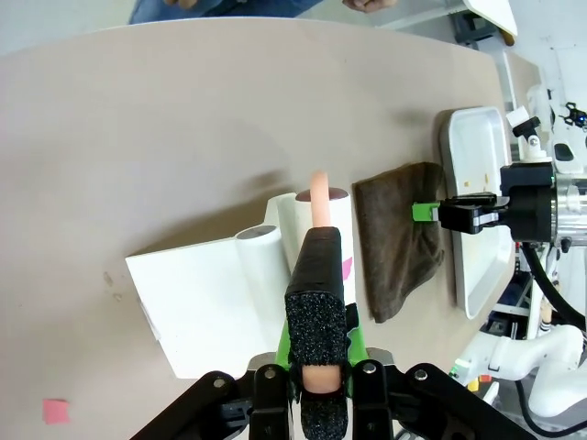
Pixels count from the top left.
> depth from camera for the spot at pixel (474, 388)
89.3 centimeters
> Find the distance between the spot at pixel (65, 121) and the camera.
17.4 centimeters
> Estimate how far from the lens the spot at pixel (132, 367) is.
20.9 centimeters
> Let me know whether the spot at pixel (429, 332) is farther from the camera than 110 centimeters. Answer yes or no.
no
